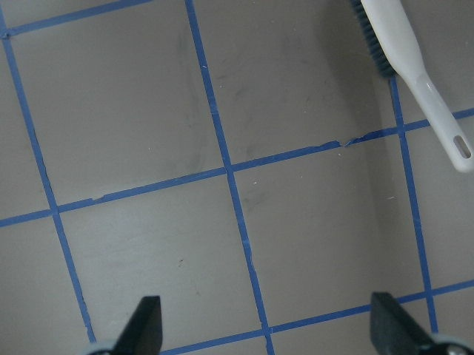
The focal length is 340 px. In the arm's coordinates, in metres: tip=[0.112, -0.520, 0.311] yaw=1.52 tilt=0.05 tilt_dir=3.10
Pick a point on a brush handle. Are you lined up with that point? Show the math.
Brush handle: pixel (452, 137)
Spot straight below the gripper: (248, 208)
Offset right in the image ~ 0.229 m
Offset up in the image ~ 0.091 m
Image right, in the arm's axes = (cos(yaw), sin(yaw)) = (cos(1.52), sin(1.52)) = (0.051, 0.999)
Image up, in the arm's axes = (-sin(yaw), cos(yaw)) = (-0.999, 0.051)
Move = offset right * image right + offset up * image up = 0.229 * (0.051, 0.999) + 0.091 * (-0.999, 0.051) = (-0.079, 0.233) m
New position = tip + move = (0.112, -0.520) + (-0.079, 0.233) = (0.033, -0.287) m
Length of the move = sqrt((-0.079)**2 + 0.233**2) = 0.246 m
Lined up (within 0.02 m)? 0.246 >= 0.02, so no
